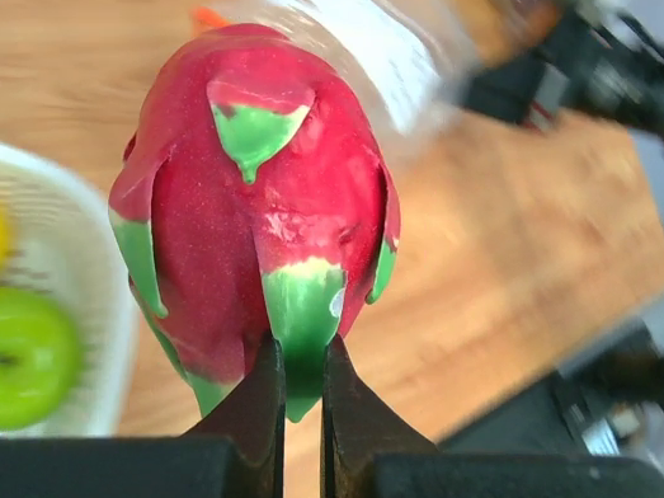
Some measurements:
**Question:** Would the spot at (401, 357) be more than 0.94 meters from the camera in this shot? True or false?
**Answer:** False.

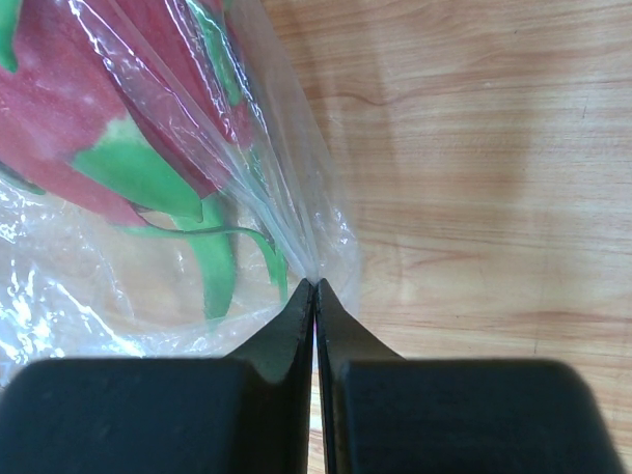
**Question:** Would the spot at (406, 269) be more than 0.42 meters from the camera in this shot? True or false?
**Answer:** False.

